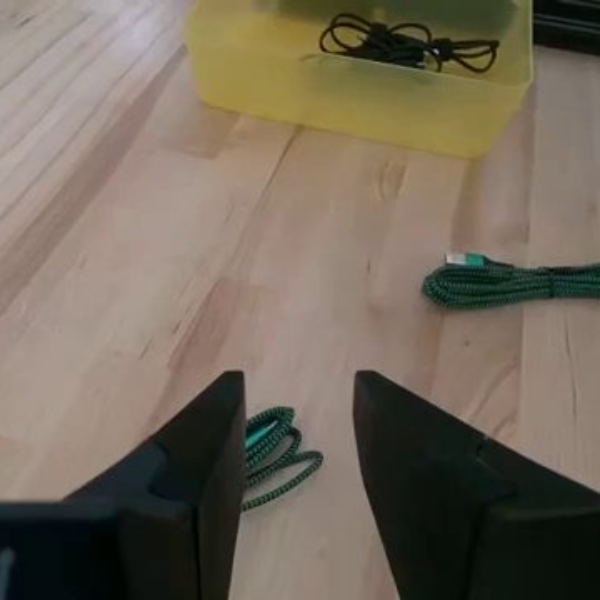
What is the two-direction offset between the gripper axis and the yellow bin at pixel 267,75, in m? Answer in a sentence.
The alignment correction needed for the yellow bin at pixel 267,75 in the gripper frame is 0.002 metres to the left and 0.080 metres up.

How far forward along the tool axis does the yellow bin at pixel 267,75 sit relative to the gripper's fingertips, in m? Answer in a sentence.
Along the gripper's pointing direction, the yellow bin at pixel 267,75 lies ahead of the fingertips by 0.353 metres.

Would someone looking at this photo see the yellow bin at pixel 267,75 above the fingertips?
Yes.

